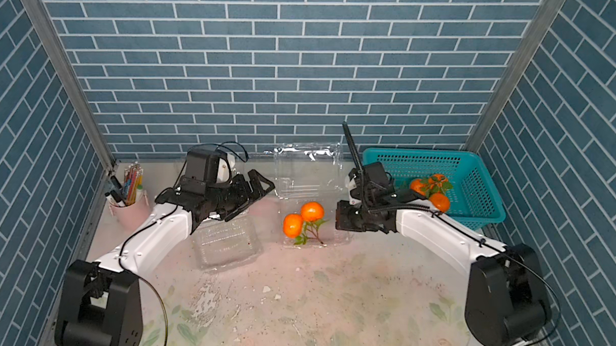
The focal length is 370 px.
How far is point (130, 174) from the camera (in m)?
0.978
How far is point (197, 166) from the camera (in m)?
0.696
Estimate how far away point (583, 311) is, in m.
0.800
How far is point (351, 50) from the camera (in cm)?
97.3
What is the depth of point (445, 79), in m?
1.043
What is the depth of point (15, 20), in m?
0.828
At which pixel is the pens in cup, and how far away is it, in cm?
(123, 193), 100.1 cm
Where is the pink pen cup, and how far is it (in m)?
(126, 216), 1.009 m
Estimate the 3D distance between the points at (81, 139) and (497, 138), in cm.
123.8
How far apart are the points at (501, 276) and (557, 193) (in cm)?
54.2
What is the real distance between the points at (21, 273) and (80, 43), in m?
0.579
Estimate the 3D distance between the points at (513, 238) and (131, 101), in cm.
115.5
